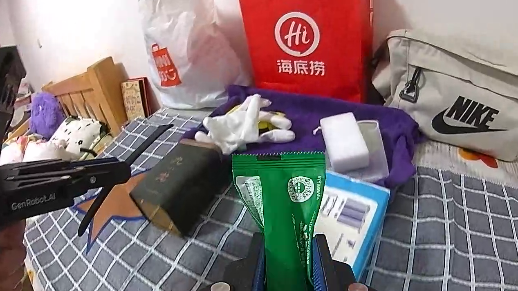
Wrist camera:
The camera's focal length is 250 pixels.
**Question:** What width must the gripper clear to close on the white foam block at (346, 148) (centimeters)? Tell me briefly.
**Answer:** The real width of the white foam block at (346, 148) is roughly 5.1 centimeters.

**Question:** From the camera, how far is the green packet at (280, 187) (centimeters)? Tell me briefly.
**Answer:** Relative to the camera, the green packet at (280, 187) sits at a depth of 12.8 centimeters.

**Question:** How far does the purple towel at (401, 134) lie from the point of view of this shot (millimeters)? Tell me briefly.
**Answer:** The estimated depth of the purple towel at (401, 134) from the camera is 351 millimeters.

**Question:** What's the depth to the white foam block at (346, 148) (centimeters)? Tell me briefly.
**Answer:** The camera is separated from the white foam block at (346, 148) by 31.2 centimeters.

